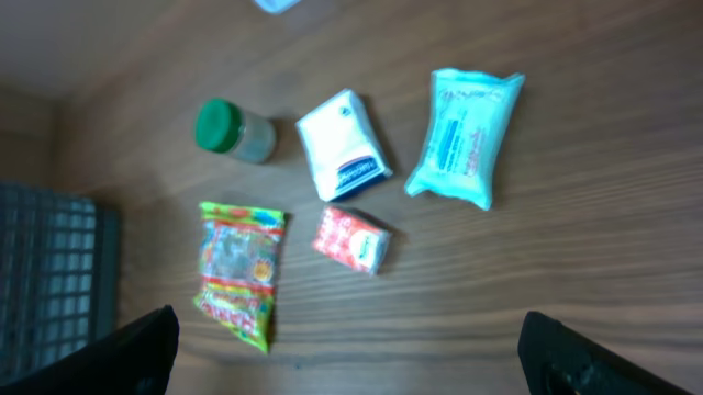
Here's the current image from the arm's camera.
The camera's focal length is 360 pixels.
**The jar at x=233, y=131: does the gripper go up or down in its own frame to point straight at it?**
down

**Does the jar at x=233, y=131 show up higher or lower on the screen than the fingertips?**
higher

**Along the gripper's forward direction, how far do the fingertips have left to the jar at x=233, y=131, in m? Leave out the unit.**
0.343

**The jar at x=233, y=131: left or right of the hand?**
left

